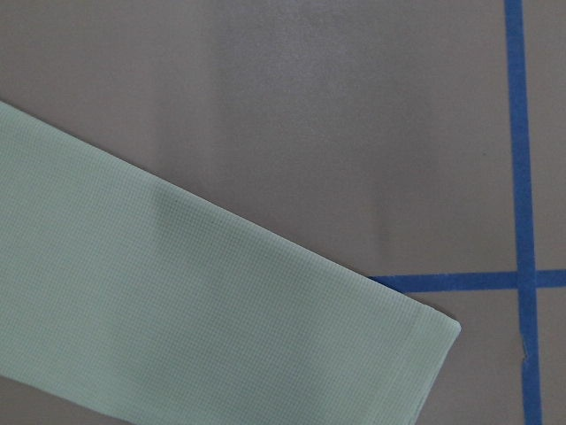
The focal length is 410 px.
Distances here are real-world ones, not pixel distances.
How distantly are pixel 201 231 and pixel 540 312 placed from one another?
19.8cm

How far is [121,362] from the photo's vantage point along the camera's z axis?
240 mm

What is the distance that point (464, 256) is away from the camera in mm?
232

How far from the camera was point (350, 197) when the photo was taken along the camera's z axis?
9.28 inches

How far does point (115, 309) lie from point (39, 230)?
6.6 centimetres

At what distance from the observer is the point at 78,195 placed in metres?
0.244

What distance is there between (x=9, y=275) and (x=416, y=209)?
0.244 meters

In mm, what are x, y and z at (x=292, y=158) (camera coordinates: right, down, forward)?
(5, -30, 238)

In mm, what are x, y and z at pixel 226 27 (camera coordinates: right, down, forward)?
(-34, -109, 241)

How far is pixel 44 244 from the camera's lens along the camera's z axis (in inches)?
9.59

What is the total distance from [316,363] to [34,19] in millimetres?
266

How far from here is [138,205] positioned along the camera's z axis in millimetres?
242

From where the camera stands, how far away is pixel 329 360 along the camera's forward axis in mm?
235

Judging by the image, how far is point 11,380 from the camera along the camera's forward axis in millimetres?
243

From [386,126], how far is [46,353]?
0.791 ft

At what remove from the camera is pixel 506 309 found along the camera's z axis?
0.230m

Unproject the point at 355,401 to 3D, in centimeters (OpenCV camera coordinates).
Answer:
(4.0, 10.9, 23.3)

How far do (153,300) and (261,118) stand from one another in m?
0.124
